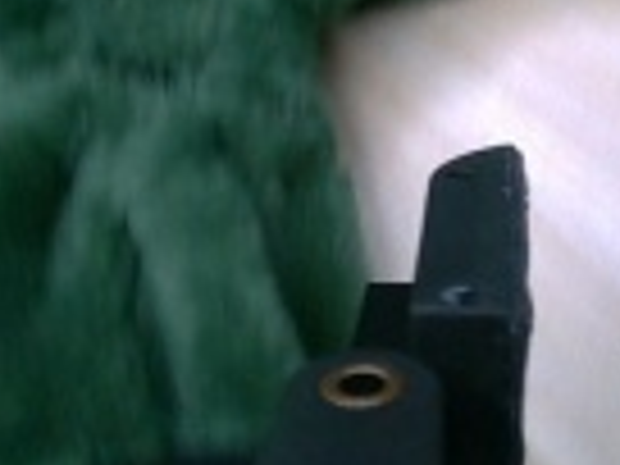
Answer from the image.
The camera is separated from point (435, 421) by 0.067 m.
Measured from the camera, the farther of point (476, 230) and point (170, 120) is point (170, 120).
As the crow flies, point (435, 421) to point (29, 421) is 0.070 m.
The depth at point (521, 20) is 0.179 m.
